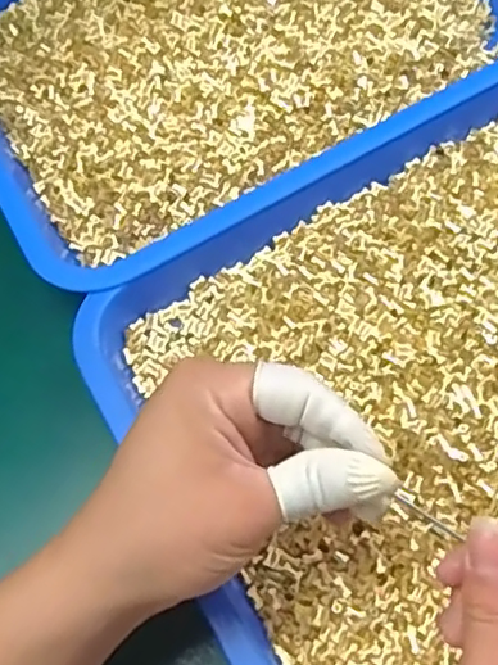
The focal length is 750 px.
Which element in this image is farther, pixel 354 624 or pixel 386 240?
pixel 386 240

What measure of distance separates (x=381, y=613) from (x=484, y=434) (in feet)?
0.329

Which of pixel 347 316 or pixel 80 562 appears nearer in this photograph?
pixel 80 562

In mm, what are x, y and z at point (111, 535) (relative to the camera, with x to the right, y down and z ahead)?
(-50, 73, 281)

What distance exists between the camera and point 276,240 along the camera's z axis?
0.449 metres

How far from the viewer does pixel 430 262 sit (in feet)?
1.416

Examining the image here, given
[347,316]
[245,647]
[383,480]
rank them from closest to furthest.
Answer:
[383,480], [245,647], [347,316]

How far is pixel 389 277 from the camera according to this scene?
434 mm

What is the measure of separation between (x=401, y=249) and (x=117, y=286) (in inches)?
6.52

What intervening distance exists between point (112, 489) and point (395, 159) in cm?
27.6

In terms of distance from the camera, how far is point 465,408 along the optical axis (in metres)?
0.392

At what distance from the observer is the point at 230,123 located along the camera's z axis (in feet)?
1.554

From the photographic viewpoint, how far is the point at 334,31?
0.496 metres

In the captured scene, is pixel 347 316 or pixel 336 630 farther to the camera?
pixel 347 316

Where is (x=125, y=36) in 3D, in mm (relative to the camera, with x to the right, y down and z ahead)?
(-86, -206, 511)

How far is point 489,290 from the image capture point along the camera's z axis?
41.1cm

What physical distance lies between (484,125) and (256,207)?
164 millimetres

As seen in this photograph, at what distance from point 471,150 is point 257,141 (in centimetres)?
13.4

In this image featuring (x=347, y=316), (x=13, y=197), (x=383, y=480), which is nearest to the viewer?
(x=383, y=480)

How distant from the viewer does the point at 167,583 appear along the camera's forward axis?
0.278 m

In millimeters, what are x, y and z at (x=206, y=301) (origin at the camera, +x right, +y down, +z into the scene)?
(-25, -19, 442)

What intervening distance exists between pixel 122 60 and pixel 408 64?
19.2 centimetres

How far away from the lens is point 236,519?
10.89 inches
